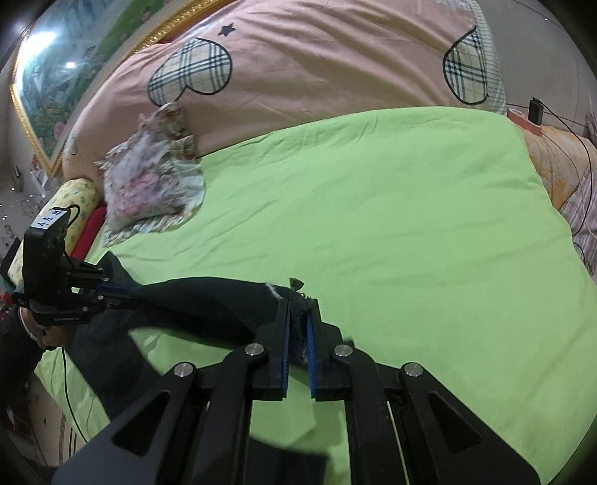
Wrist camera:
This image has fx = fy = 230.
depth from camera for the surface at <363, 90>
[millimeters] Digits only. 330
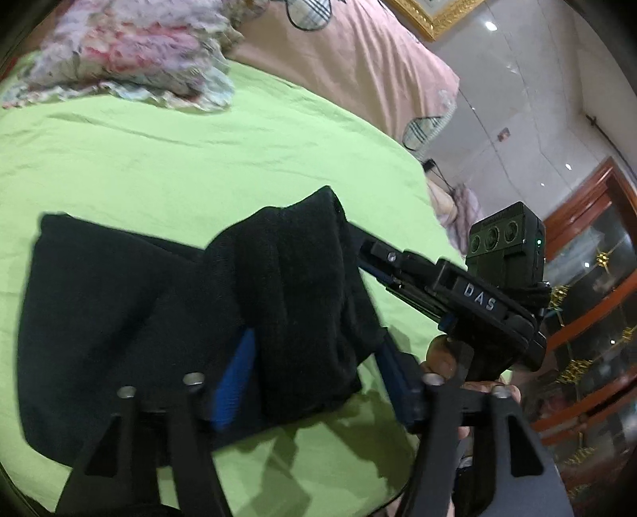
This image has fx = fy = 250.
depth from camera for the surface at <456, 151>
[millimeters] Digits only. 1006
